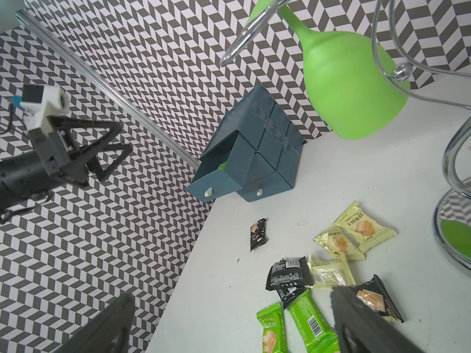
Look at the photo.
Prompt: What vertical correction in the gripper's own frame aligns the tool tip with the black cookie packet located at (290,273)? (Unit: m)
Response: down by 0.215

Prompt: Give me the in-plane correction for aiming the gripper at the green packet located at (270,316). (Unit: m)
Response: right by 0.087, down by 0.276

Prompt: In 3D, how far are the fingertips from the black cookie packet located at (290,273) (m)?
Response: 0.318

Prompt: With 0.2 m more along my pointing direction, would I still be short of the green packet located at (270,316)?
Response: no

